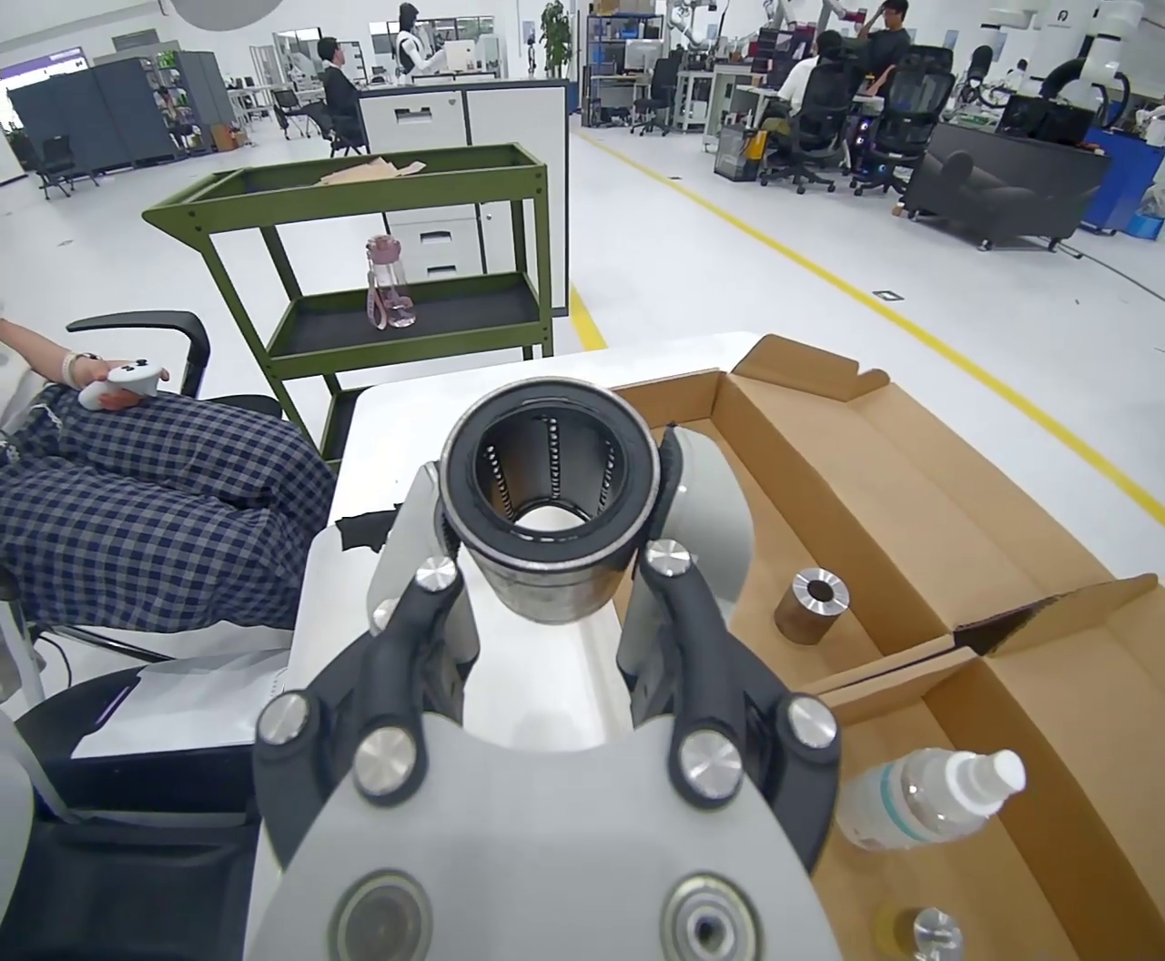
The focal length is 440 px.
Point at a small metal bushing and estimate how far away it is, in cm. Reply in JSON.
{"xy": [810, 605], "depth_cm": 29.9}
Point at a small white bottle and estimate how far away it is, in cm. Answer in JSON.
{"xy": [924, 795], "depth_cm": 18.1}
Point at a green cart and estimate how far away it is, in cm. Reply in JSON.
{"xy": [419, 346], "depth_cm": 96.8}
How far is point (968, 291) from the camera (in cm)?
220.9
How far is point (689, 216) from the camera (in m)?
3.094
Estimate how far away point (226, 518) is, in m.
0.553
